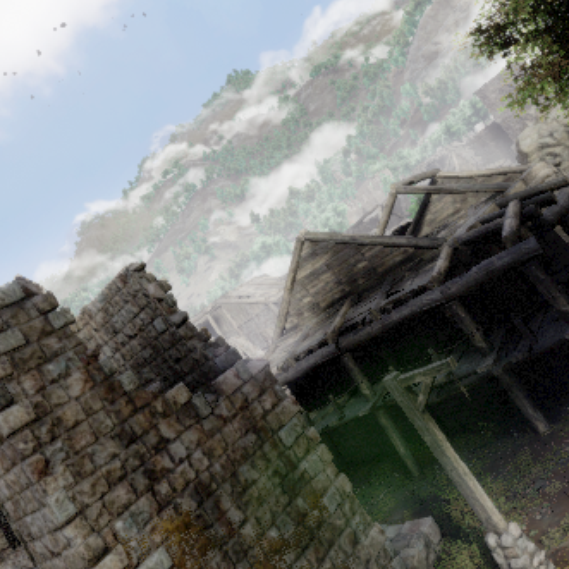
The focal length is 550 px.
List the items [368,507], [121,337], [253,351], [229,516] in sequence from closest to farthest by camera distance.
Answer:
1. [229,516]
2. [121,337]
3. [368,507]
4. [253,351]

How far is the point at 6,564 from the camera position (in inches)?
412

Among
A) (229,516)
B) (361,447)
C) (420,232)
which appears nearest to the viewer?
(229,516)

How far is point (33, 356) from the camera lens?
9237mm

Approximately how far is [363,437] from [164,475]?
46.5 ft

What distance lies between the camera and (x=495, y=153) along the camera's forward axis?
79.5 metres

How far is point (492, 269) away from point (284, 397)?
285 inches

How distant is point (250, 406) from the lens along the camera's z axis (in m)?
12.1

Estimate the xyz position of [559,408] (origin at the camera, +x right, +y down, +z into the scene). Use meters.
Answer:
(7.82, 3.63, 17.75)

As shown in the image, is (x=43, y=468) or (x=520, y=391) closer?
(x=43, y=468)

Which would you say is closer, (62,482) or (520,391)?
(62,482)

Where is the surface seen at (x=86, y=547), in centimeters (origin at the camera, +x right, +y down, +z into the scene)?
(-316, 419, 839)

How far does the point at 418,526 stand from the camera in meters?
15.0

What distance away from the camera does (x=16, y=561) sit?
10061 mm

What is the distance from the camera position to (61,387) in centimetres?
934

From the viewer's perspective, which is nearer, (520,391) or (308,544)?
(308,544)

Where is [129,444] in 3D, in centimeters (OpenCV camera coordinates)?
(-286, 294, 977)

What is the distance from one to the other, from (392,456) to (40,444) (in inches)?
639

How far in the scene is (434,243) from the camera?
19.4 m

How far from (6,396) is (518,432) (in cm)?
1500

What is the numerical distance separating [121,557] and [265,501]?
3.38 m

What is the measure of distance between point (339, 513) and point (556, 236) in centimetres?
1053

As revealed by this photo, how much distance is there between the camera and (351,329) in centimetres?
2168
